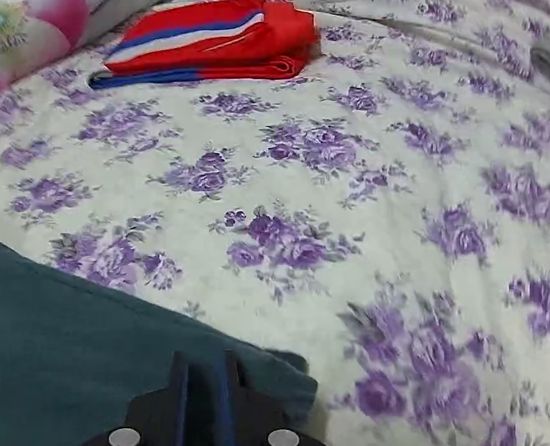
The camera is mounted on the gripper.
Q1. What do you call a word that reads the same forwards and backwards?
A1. It is called a palindrome.

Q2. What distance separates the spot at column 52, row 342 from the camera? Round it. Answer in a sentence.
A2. The camera is 13 centimeters from the spot at column 52, row 342.

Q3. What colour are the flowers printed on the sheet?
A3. The flowers on the sheet are purple.

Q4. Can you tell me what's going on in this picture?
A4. A dark gripper is over a bed-like surface covered in a white sheet with purple flowers, with a dark teal cloth close by and a folded red cloth with blue and white stripes farther back.

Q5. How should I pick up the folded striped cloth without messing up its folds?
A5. Support it from underneath and lift all the layers together, keeping it level.

